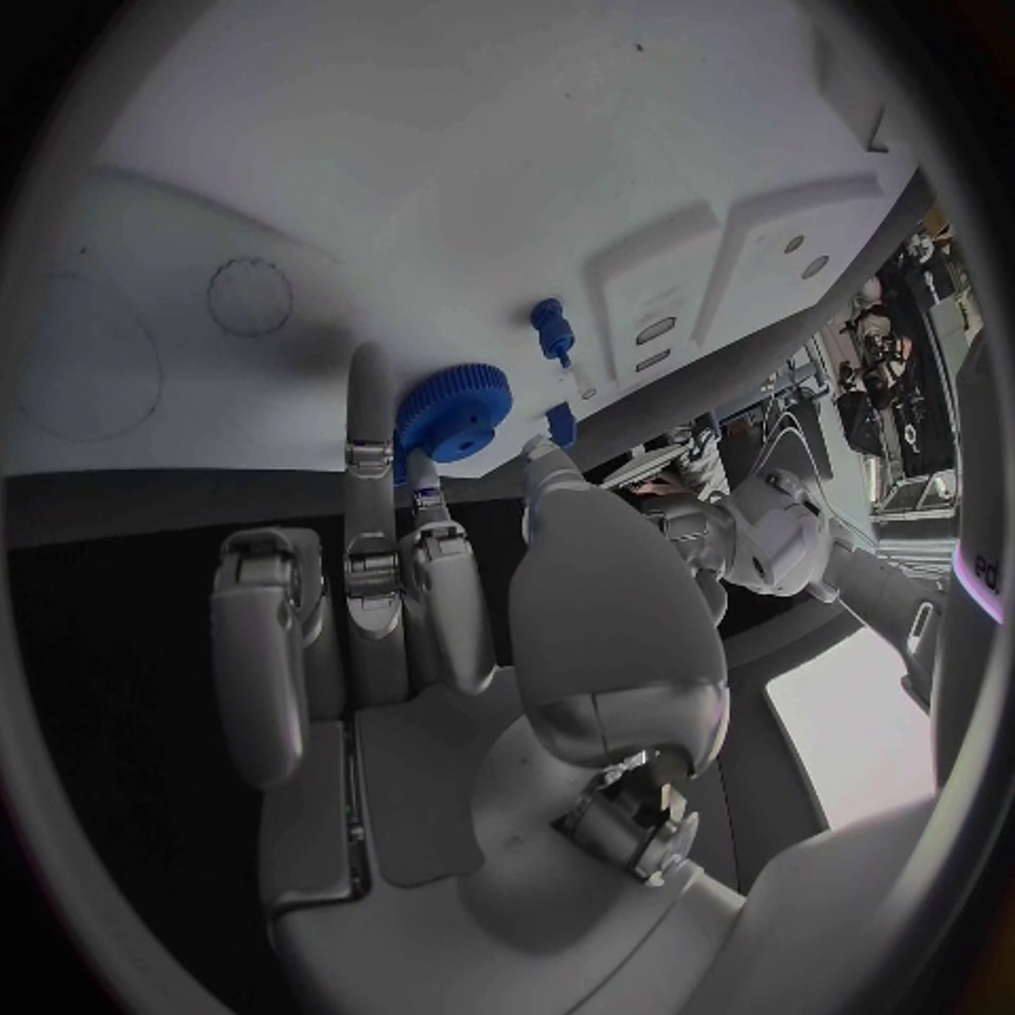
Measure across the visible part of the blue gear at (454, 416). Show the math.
Actual span ≈ 4.3 cm
Endpoints: (440, 374), (467, 456)
Apparent span = √((467 − 440)² + (456 − 374)²) = 86 px
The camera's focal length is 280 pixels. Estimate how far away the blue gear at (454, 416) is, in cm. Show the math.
Depth = focal length × actual span ÷ apparent span = 280 × 4.3 ÷ 86 = 14.0 cm
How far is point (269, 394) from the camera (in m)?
0.082
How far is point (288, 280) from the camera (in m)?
0.053
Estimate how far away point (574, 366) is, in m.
0.156
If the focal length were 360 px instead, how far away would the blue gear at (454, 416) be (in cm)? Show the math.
Depth = focal length × actual span ÷ apparent span = 360 × 4.3 ÷ 86 = 18.0 cm
